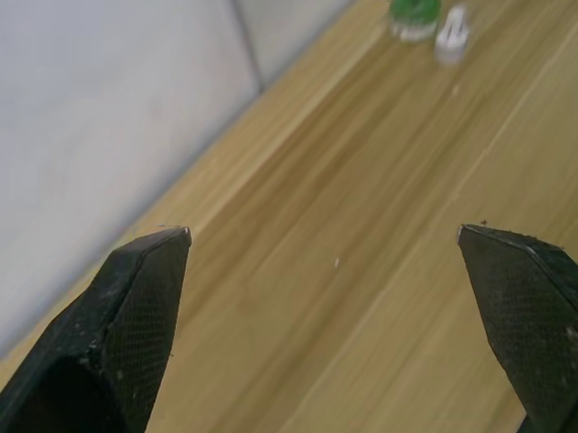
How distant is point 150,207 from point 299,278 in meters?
0.174

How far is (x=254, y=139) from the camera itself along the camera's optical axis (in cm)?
36.4

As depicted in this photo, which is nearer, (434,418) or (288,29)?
(434,418)

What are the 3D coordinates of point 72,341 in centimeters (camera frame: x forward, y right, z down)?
(6.1, -3.3, 1.9)

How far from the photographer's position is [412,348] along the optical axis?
257mm

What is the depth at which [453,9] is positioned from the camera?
1.255 feet

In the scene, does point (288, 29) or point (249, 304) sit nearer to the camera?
point (249, 304)

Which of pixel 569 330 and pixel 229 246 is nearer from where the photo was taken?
pixel 569 330

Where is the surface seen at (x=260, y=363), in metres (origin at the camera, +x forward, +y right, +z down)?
(0.273, -0.020, 0.100)

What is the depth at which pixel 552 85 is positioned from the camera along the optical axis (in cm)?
31.8

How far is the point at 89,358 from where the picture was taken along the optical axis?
5.9cm

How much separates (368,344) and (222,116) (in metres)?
0.256

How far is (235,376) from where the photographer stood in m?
0.273

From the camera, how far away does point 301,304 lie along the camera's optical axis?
0.285 metres

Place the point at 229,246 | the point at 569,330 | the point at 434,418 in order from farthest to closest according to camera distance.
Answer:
the point at 229,246 > the point at 434,418 > the point at 569,330

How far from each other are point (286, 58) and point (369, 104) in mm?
121

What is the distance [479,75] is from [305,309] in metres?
0.248

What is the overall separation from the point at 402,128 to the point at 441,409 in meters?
0.212

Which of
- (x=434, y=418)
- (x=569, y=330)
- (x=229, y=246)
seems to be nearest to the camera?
(x=569, y=330)

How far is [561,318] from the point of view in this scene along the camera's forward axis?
0.066 meters

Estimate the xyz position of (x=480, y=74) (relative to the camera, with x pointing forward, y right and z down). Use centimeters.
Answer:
(33.9, 16.5, -12.3)

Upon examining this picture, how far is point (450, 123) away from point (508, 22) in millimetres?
128

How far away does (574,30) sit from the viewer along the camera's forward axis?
1.107ft
